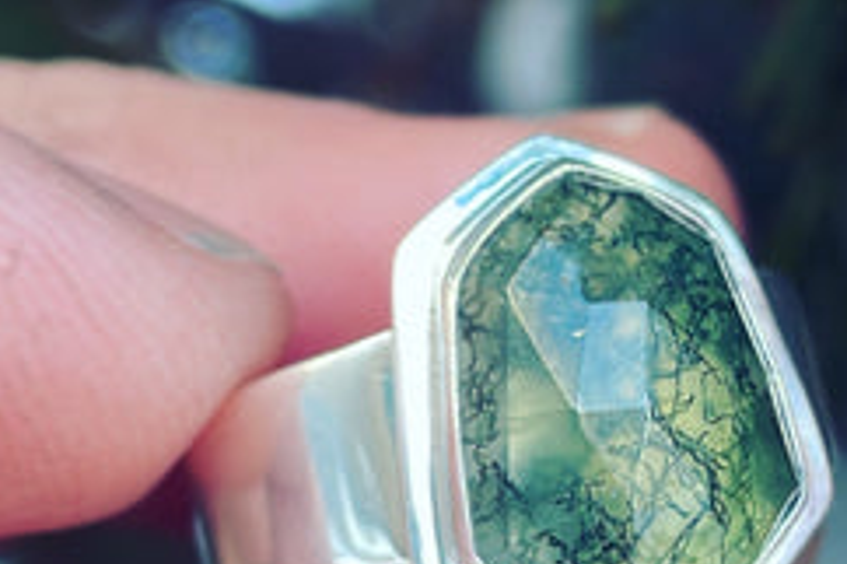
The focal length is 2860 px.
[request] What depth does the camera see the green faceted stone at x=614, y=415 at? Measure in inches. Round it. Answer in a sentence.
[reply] The distance between the lens and the green faceted stone at x=614, y=415 is 4 in.
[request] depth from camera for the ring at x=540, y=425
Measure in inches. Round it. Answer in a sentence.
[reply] The ring at x=540, y=425 is at a depth of 4 in.
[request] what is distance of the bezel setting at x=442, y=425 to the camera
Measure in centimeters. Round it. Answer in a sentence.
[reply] The bezel setting at x=442, y=425 has a depth from the camera of 10 cm.
